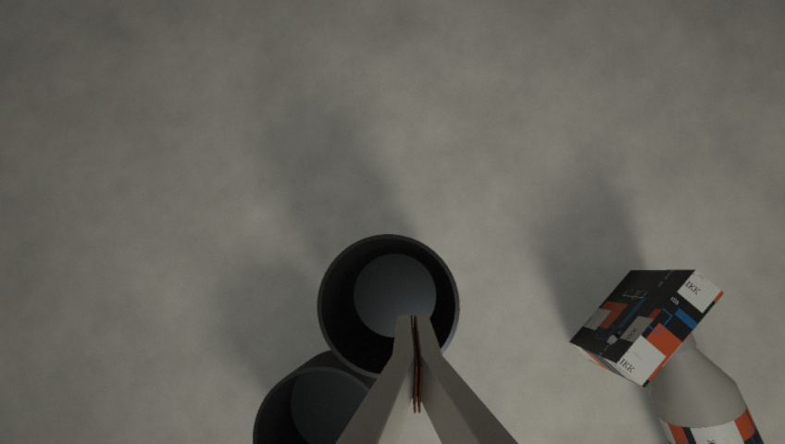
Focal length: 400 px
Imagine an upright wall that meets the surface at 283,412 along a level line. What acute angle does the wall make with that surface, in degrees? 2
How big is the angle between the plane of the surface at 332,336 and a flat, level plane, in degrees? 88
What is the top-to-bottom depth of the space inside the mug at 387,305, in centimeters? 10.0
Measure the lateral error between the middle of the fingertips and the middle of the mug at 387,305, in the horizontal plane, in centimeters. 1.5
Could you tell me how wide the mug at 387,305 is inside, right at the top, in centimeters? 7.7
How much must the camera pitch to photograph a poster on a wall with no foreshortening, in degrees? 83
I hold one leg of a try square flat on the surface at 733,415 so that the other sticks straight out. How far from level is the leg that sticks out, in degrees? 79
